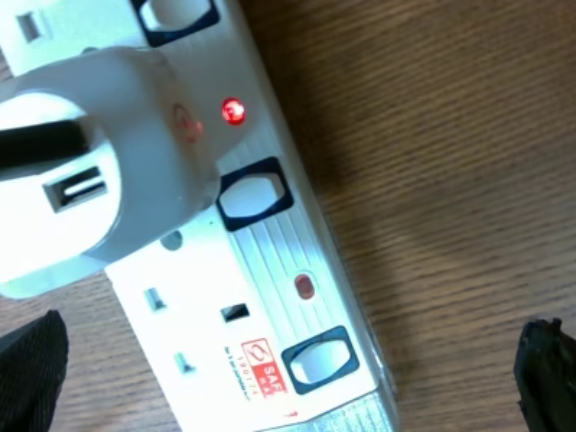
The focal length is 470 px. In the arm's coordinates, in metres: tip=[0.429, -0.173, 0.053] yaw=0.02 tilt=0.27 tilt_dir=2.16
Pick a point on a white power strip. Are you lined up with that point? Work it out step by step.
White power strip: pixel (269, 288)
Spot straight below the gripper: (314, 264)
Error right in the picture: about -0.012 m
Error up in the picture: about -0.007 m
Picture right, in the arm's axes = (cos(yaw), sin(yaw)) = (cos(0.02), sin(0.02)) = (1.000, 0.020)
Picture up, in the arm's axes = (-sin(yaw), cos(yaw)) = (-0.020, 1.000)
Move = error right * picture right + error up * picture up = -0.012 * (1.000, 0.020) + (-0.007) * (-0.020, 1.000) = (-0.012, -0.007) m
Goal = tip + move = (0.429, -0.173) + (-0.012, -0.007) = (0.417, -0.180) m
Length of the move = sqrt((-0.012)^2 + (-0.007)^2) = 0.014 m
Lined up (within 0.02 m)? 0.014 < 0.02, so yes
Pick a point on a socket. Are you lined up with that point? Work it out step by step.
Socket: pixel (298, 395)
Spot straight below the gripper: (314, 264)
Error right in the picture: about -0.004 m
Error up in the picture: about -0.040 m
Picture right, in the arm's axes = (cos(yaw), sin(yaw)) = (cos(0.02), sin(0.02)) = (1.000, 0.020)
Picture up, in the arm's axes = (-sin(yaw), cos(yaw)) = (-0.020, 1.000)
Move = error right * picture right + error up * picture up = -0.004 * (1.000, 0.020) + (-0.040) * (-0.020, 1.000) = (-0.003, -0.040) m
Goal = tip + move = (0.429, -0.173) + (-0.003, -0.040) = (0.426, -0.213) m
Length of the move = sqrt((-0.003)^2 + (-0.040)^2) = 0.040 m
Lined up (within 0.02 m)? 0.040 >= 0.02, so no
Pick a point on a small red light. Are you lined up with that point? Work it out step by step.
Small red light: pixel (231, 111)
Spot straight below the gripper: (314, 264)
Error right in the picture: about -0.023 m
Error up in the picture: about 0.043 m
Picture right, in the arm's axes = (cos(yaw), sin(yaw)) = (cos(0.02), sin(0.02)) = (1.000, 0.020)
Picture up, in the arm's axes = (-sin(yaw), cos(yaw)) = (-0.020, 1.000)
Move = error right * picture right + error up * picture up = -0.023 * (1.000, 0.020) + 0.043 * (-0.020, 1.000) = (-0.024, 0.043) m
Goal = tip + move = (0.429, -0.173) + (-0.024, 0.043) = (0.405, -0.130) m
Length of the move = sqrt((-0.024)^2 + 0.043^2) = 0.049 m
Lined up (within 0.02 m)? 0.049 >= 0.02, so no
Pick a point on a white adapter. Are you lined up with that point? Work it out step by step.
White adapter: pixel (67, 187)
Spot straight below the gripper: (314, 264)
Error right in the picture: about -0.049 m
Error up in the picture: about 0.029 m
Picture right, in the arm's axes = (cos(yaw), sin(yaw)) = (cos(0.02), sin(0.02)) = (1.000, 0.020)
Picture up, in the arm's axes = (-sin(yaw), cos(yaw)) = (-0.020, 1.000)
Move = error right * picture right + error up * picture up = -0.049 * (1.000, 0.020) + 0.029 * (-0.020, 1.000) = (-0.050, 0.028) m
Goal = tip + move = (0.429, -0.173) + (-0.050, 0.028) = (0.379, -0.145) m
Length of the move = sqrt((-0.050)^2 + 0.028^2) = 0.057 m
Lined up (within 0.02 m)? 0.057 >= 0.02, so no
